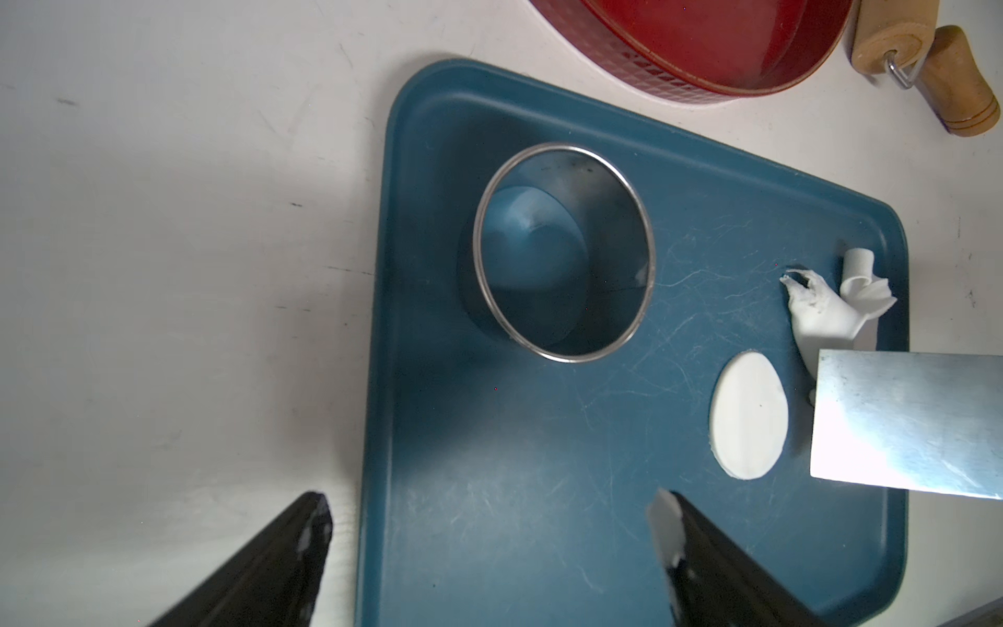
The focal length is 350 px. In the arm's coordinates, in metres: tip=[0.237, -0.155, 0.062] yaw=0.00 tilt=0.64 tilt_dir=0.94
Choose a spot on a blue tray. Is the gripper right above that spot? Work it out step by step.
Blue tray: pixel (520, 451)
Going straight down, the gripper lands at: (446, 446)
Error right in the image ≈ 0.033 m
Error up in the image ≈ -0.006 m
Image right, in the arm's axes = (cos(yaw), sin(yaw)) = (cos(0.00), sin(0.00)) = (1.000, 0.000)
Image up, in the arm's axes = (-sin(yaw), cos(yaw)) = (0.000, 1.000)
Move = error right × image right + error up × image up = 0.033 × (1.000, 0.000) + (-0.006) × (0.000, 1.000) = (0.033, -0.006) m
New position = tip + move = (0.237, -0.155) + (0.033, -0.006) = (0.270, -0.161) m
Length of the move = √(0.033² + (-0.006)²) = 0.034 m
Lined up (within 0.02 m)? 0.034 ≥ 0.02, so no
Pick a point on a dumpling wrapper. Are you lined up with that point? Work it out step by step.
Dumpling wrapper: pixel (750, 399)
Going straight down, the gripper lands at: (446, 446)
Error right in the image ≈ 0.178 m
Error up in the image ≈ 0.003 m
Image right, in the arm's axes = (cos(yaw), sin(yaw)) = (cos(0.00), sin(0.00)) = (1.000, 0.000)
Image up, in the arm's axes = (-sin(yaw), cos(yaw)) = (0.000, 1.000)
Move = error right × image right + error up × image up = 0.178 × (1.000, 0.000) + 0.003 × (0.000, 1.000) = (0.178, 0.003) m
New position = tip + move = (0.237, -0.155) + (0.178, 0.003) = (0.415, -0.152) m
Length of the move = √(0.178² + 0.003²) = 0.178 m
Lined up (within 0.02 m)? 0.178 ≥ 0.02, so no
